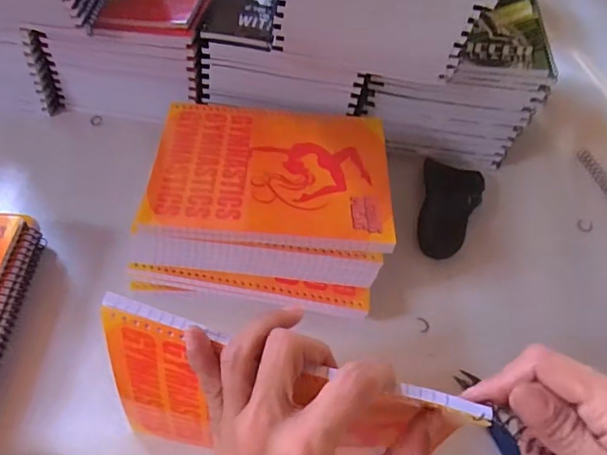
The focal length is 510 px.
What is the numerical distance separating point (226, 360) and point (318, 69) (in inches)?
12.63

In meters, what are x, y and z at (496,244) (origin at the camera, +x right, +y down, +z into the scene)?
(0.180, 0.016, 0.487)

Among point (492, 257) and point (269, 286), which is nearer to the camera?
point (269, 286)

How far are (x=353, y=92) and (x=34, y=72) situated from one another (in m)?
0.32

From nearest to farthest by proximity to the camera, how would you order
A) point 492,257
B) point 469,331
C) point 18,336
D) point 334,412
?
point 334,412
point 18,336
point 469,331
point 492,257

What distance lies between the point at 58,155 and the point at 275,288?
0.932ft

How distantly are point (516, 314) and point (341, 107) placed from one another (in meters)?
0.25

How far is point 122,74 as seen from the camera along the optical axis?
19.72 inches

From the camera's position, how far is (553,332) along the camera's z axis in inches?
17.29

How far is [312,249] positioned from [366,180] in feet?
0.26

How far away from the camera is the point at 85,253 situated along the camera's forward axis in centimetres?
44.1

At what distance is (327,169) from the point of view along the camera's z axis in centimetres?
43.5

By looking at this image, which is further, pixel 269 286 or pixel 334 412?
pixel 269 286

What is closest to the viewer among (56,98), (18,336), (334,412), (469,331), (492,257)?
(334,412)

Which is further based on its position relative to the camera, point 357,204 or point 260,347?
point 357,204

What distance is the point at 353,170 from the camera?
0.44 m

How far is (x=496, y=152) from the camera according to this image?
528 millimetres

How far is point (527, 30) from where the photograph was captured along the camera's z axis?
19.62 inches

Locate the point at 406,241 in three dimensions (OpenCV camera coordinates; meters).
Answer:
(0.095, 0.013, 0.475)

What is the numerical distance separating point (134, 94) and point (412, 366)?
376mm

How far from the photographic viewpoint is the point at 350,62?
0.47m

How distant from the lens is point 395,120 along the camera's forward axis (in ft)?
1.69

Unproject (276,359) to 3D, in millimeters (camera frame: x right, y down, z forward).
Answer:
(-13, 61, 233)
